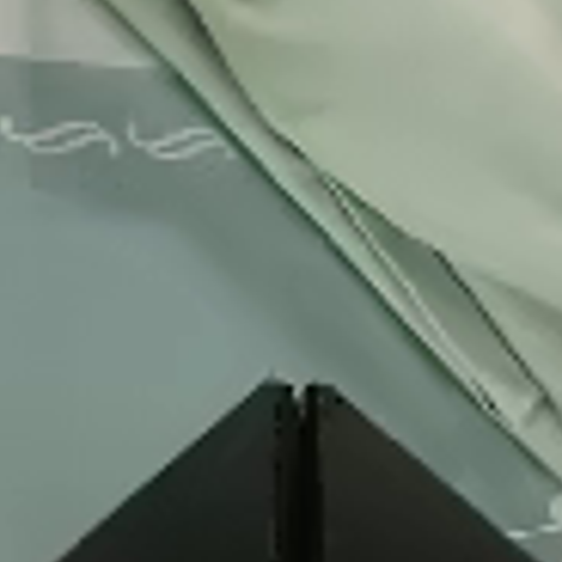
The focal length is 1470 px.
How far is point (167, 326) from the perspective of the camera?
1.244 feet

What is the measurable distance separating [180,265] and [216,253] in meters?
0.01

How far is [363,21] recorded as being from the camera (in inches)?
16.20

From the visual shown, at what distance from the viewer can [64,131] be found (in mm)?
364

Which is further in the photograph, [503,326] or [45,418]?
[503,326]

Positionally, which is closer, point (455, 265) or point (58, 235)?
point (58, 235)

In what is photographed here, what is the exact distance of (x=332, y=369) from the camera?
41.0cm

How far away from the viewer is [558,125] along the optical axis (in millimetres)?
450

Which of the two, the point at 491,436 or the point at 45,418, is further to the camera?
the point at 491,436

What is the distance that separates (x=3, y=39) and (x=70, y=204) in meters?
0.04

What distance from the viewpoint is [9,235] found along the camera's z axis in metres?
0.35

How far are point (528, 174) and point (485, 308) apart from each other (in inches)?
1.69

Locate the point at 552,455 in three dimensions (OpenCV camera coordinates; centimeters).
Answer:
(8.5, 5.4, 45.8)

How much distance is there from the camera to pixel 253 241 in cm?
39.7

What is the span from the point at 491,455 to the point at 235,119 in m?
0.13

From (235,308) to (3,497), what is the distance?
81 mm

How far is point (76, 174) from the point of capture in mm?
366

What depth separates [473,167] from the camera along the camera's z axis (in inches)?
17.07

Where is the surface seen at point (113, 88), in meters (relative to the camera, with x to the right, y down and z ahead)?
(-0.043, -0.049, 0.373)

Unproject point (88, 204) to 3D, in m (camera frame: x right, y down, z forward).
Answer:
(-0.048, -0.019, 0.367)
